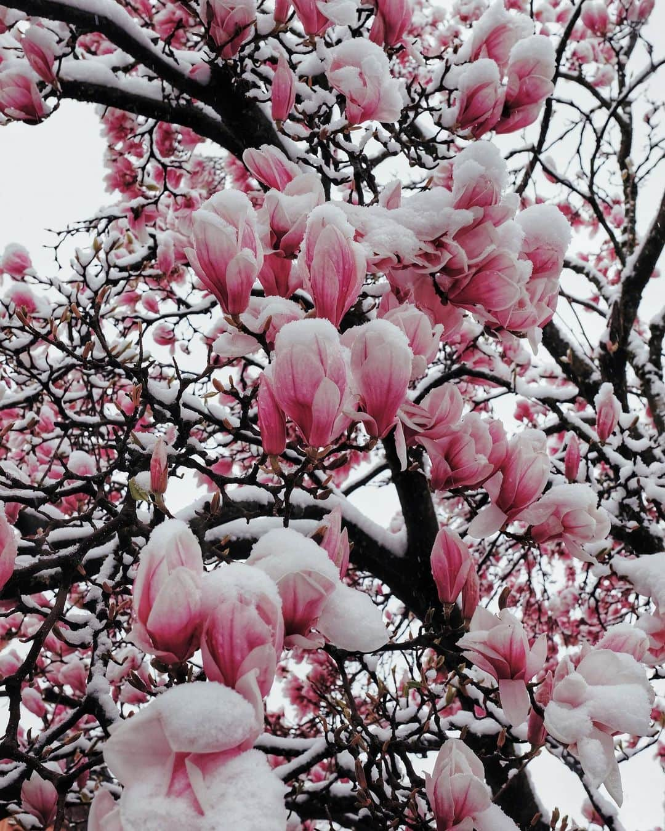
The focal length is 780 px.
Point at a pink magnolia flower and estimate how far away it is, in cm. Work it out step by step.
Pixel: (600, 710)
Opposite edges: (594, 787), (603, 649)
Size in the image = √((603 − 594)² + (787 − 649)²) = 138 px
Actual size ≈ 9.5 cm
Distance from the camera = focal length × actual size ÷ size in the image = 780 × 9.5 ÷ 138 = 53.7 cm
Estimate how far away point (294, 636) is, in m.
0.47
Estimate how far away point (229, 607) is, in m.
0.40
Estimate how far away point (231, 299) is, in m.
0.57
